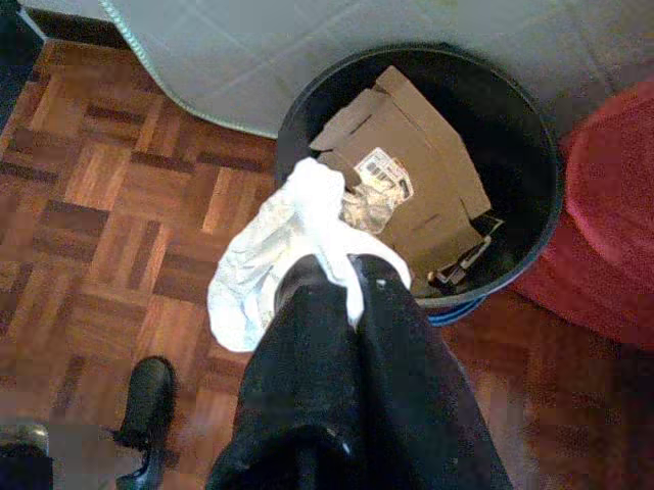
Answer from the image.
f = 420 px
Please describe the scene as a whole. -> A black gripper is holding a crumpled white item at the edge of a round black bin, which contains brown cardboard and other discarded material. The bin stands on a wooden parquet floor beside a pale surface, with a red object to its right. A dark, elongated object is also visible at the lower left.
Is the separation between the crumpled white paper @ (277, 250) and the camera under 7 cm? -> Nope
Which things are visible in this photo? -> The photo shows a black gripper, a crumpled white item, a round black bin containing cardboard, a red object, and a wooden parquet floor.
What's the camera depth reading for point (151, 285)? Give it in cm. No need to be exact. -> 70 cm
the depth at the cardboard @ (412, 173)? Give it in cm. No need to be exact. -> 52 cm
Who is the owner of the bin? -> The photo cannot show this.
